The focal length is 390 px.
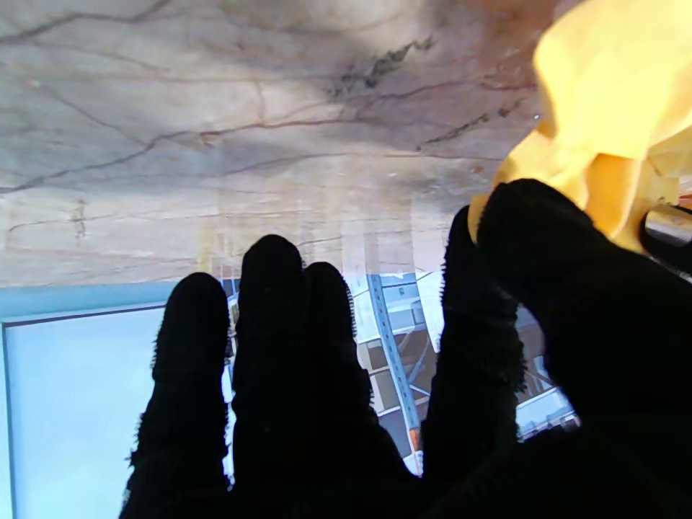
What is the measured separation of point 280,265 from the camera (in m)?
0.11

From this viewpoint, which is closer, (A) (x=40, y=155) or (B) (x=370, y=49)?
(B) (x=370, y=49)

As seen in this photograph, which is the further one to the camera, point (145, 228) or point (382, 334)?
point (382, 334)

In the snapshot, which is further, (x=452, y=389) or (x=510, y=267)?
(x=452, y=389)

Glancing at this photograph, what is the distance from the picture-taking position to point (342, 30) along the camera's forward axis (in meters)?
0.09

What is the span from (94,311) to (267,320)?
1.106 feet

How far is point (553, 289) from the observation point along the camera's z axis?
2.55 inches

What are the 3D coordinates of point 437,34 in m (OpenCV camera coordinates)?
(0.023, -0.057, 0.099)

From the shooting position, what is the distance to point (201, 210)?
20.4 cm

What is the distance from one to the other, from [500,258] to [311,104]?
0.08 metres

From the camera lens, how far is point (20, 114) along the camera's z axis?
11.0 centimetres

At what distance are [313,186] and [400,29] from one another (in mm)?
99

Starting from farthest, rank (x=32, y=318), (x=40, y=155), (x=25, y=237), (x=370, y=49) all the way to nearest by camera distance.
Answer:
(x=32, y=318) > (x=25, y=237) > (x=40, y=155) > (x=370, y=49)

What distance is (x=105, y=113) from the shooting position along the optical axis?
11.5 centimetres

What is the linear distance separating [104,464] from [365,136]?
1.159 ft

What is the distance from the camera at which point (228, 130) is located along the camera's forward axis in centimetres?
13.2

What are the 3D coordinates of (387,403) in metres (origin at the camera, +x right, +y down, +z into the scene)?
(0.051, 0.174, 0.476)

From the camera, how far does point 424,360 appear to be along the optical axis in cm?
52.9

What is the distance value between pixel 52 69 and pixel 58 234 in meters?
0.15

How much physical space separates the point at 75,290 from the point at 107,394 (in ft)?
0.32

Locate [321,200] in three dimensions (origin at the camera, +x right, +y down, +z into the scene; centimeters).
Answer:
(-1.3, -3.1, 21.1)

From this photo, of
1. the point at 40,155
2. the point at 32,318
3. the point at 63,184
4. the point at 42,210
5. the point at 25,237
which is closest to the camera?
the point at 40,155

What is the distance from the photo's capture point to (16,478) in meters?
0.30
